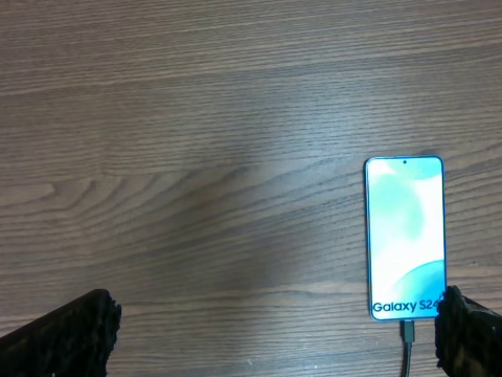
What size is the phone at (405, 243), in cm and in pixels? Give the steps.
True size ≈ 15.7 cm
Edges: (403, 156), (408, 318)
Size in pixels = √((408 − 403)² + (318 − 156)²) = 162 px
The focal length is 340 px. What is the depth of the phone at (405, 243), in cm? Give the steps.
Distance from the camera = focal length × true size ÷ size in pixels = 340 × 15.7 ÷ 162 = 33.0 cm
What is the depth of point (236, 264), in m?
0.330
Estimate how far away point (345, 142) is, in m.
0.331
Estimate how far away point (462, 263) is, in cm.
33.8
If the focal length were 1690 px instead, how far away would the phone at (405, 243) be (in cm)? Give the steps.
Distance from the camera = focal length × true size ÷ size in pixels = 1690 × 15.7 ÷ 162 = 163.8 cm
